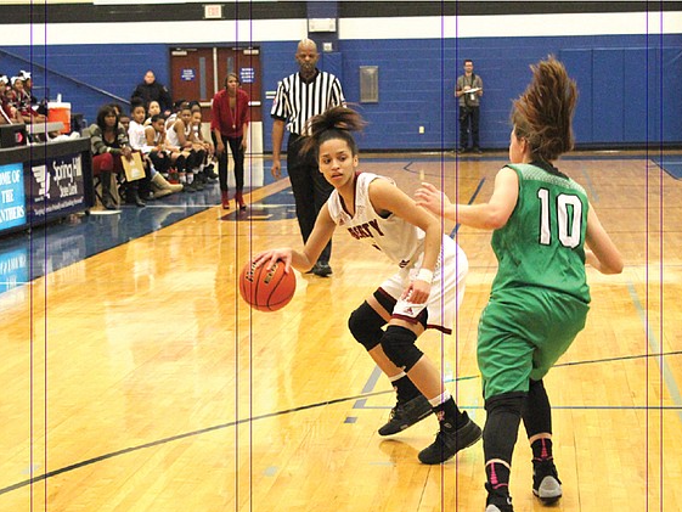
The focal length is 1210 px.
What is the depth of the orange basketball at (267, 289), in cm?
427.3
